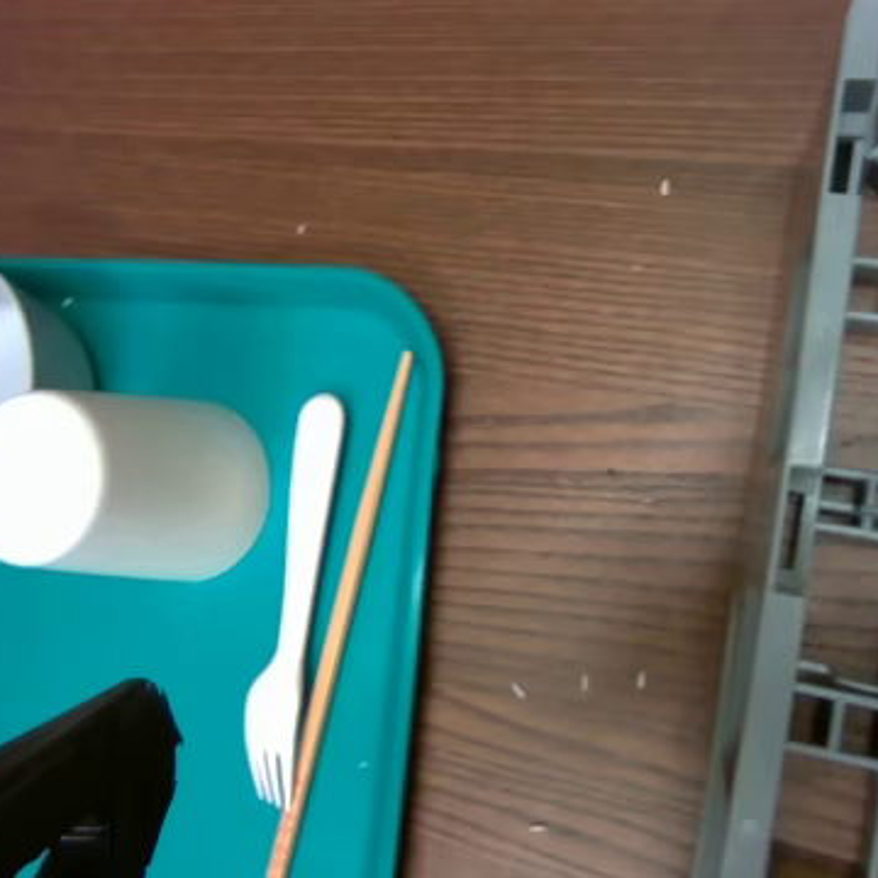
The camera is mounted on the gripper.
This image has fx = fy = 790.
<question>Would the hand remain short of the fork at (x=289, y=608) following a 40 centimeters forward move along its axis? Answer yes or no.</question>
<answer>No.</answer>
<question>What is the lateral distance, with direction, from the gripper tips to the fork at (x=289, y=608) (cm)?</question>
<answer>Left: 9.9 centimeters.</answer>
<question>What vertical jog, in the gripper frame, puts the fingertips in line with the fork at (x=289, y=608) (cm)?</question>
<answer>Down: 11.7 centimeters.</answer>
